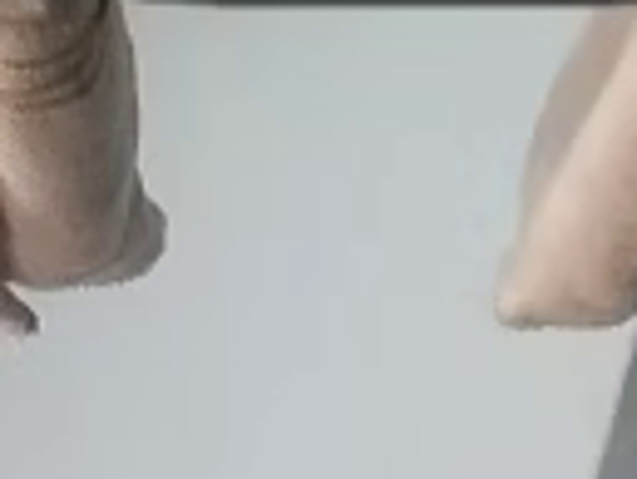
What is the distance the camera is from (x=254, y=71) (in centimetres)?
144.1

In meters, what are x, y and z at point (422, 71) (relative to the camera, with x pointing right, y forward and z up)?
(0.094, 1.362, 0.153)

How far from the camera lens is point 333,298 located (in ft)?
4.186

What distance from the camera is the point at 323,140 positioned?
1.365 m

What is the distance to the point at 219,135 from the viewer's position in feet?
4.640

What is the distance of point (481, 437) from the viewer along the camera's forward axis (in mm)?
1170

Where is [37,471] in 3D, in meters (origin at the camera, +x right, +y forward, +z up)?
(-0.243, 1.299, -0.200)

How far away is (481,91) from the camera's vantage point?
132.7 cm

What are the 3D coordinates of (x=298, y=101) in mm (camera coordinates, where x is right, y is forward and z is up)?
(-18, 1400, 130)

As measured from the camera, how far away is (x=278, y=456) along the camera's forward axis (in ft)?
4.011

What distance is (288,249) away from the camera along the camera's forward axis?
131.6 centimetres

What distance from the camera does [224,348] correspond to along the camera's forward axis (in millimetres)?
1290
